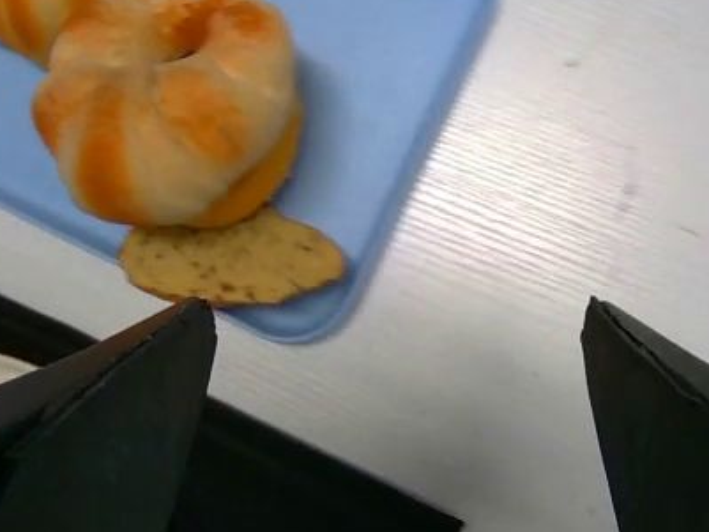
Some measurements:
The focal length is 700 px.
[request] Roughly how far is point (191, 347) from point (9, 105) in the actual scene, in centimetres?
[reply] 29.1 centimetres.
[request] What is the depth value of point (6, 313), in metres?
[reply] 0.360 metres.
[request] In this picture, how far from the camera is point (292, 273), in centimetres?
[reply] 30.8 centimetres.
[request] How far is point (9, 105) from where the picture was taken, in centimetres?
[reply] 37.2 centimetres.
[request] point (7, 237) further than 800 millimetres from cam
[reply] No.
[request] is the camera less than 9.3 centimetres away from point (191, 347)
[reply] No.
